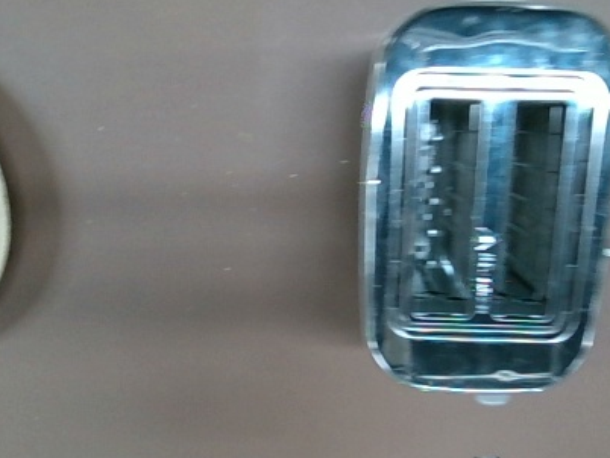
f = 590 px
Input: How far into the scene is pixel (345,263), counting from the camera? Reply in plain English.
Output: Relative to the camera, pixel (345,263) sits at a depth of 555 millimeters.
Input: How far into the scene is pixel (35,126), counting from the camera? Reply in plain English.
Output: Relative to the camera, pixel (35,126) sits at a depth of 561 millimeters.
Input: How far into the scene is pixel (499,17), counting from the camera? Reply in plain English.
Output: Relative to the camera, pixel (499,17) sits at a depth of 339 millimeters.
